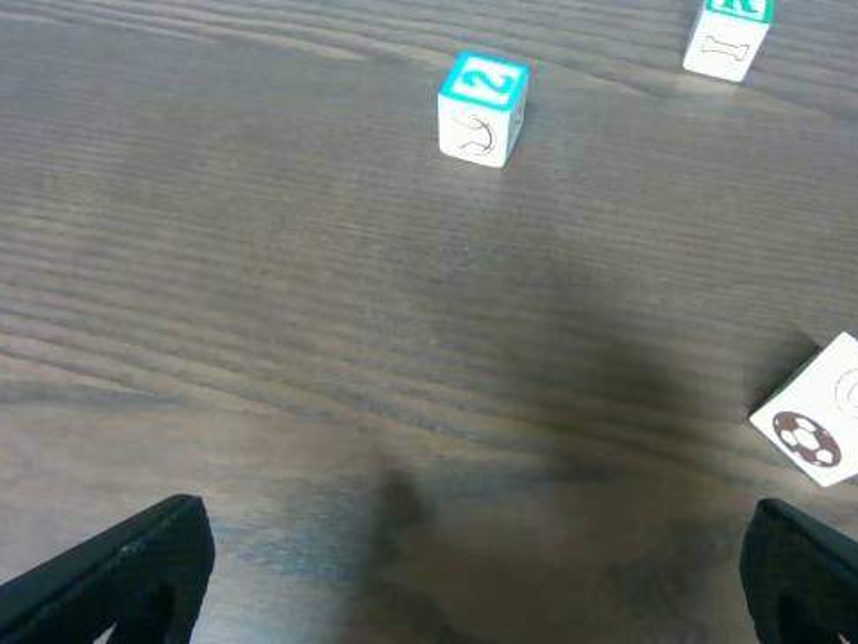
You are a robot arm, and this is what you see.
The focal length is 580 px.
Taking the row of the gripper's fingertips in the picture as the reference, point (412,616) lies below it.
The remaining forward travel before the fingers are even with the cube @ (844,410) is 7 centimeters.
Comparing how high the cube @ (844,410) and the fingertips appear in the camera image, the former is higher.
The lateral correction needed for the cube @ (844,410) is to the right.
